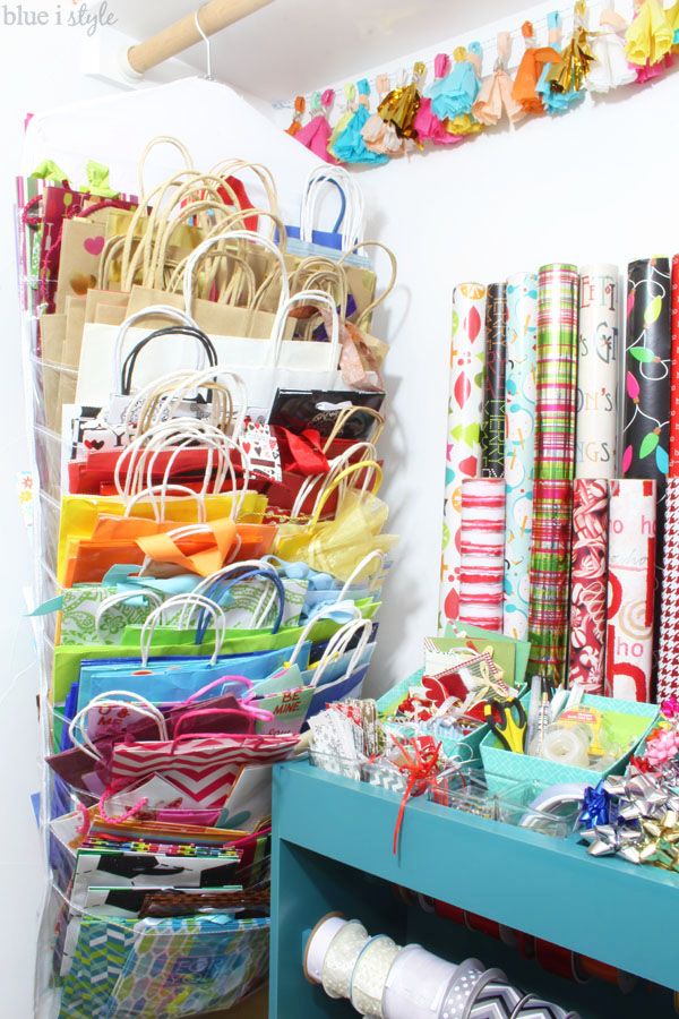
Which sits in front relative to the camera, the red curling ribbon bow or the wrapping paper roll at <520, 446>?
the red curling ribbon bow
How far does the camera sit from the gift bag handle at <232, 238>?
2.22 m
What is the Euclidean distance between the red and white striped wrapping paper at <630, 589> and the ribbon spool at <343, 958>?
0.73 m
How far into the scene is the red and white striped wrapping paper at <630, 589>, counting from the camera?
2.18 m
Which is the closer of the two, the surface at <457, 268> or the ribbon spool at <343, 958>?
the ribbon spool at <343, 958>
